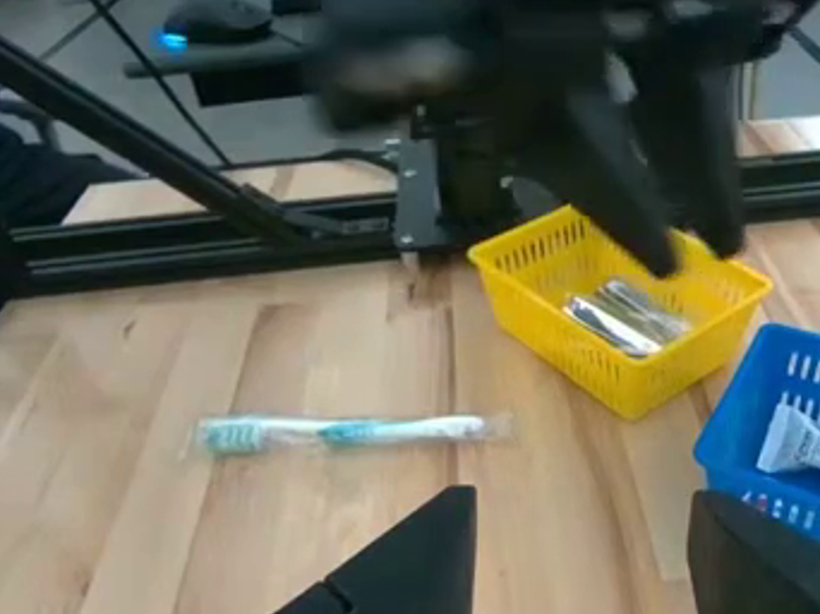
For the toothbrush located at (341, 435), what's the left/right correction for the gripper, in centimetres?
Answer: 11.4 centimetres to the left
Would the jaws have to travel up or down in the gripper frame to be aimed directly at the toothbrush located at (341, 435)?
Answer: Down
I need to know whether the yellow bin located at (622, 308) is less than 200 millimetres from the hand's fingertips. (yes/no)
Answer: No
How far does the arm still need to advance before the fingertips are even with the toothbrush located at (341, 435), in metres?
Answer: 0.300 metres
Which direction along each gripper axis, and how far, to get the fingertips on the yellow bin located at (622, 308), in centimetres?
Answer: 5.0 centimetres to the right, then 7.6 centimetres down, then 38.9 centimetres forward
